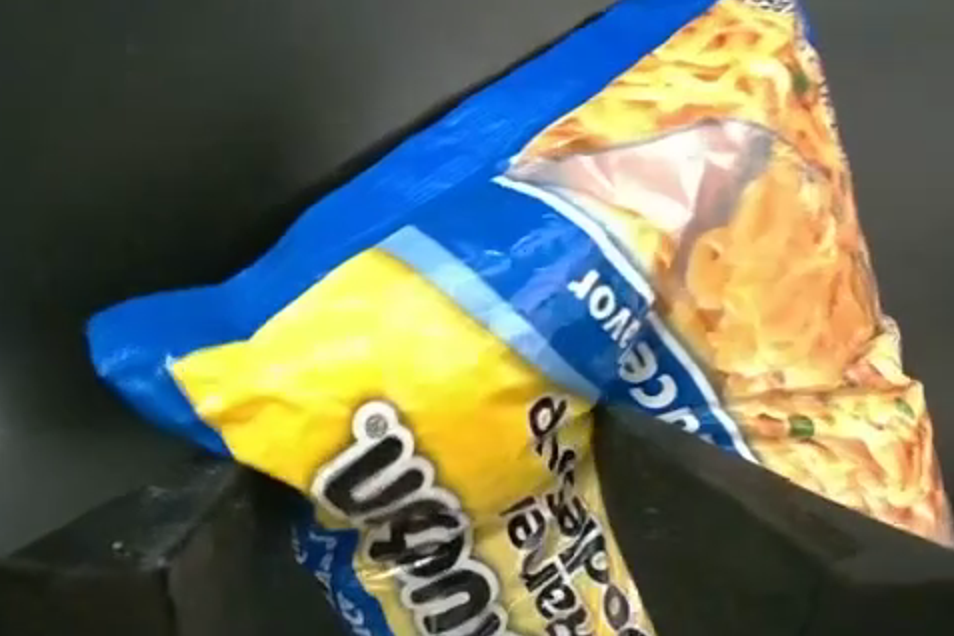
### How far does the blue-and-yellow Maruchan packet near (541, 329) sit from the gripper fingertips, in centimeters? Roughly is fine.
I'd put it at 4cm.

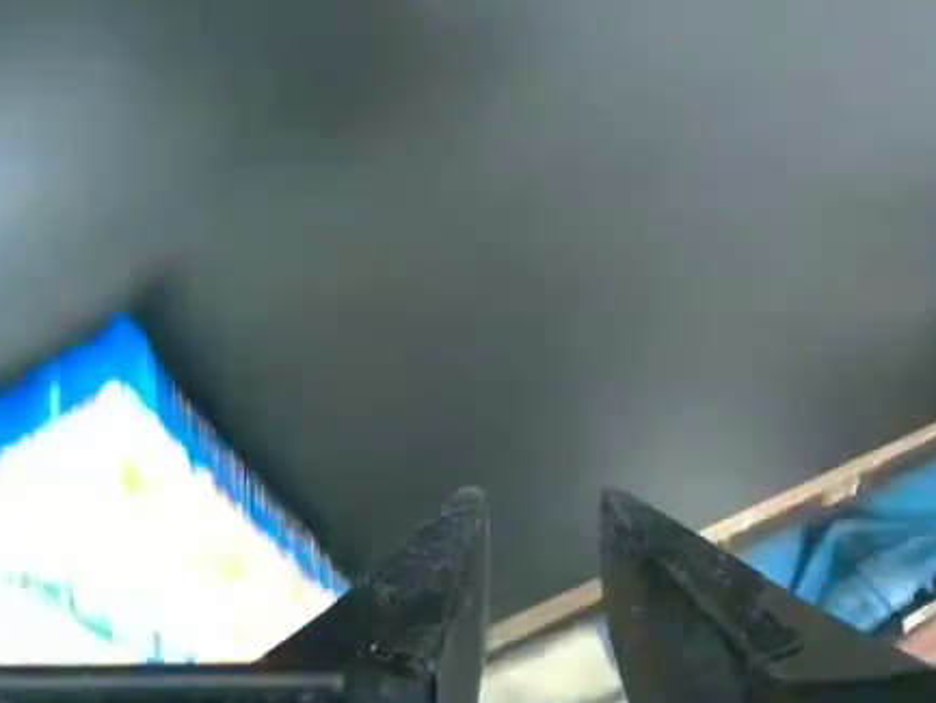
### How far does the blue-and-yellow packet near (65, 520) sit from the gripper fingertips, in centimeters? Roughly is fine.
I'd put it at 14cm.

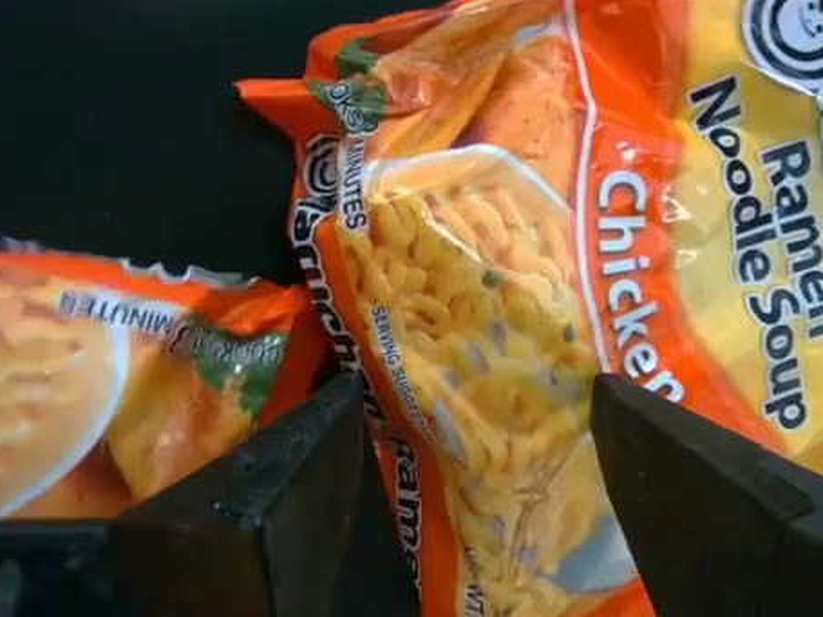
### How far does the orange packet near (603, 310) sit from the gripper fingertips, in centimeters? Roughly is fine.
I'd put it at 3cm.

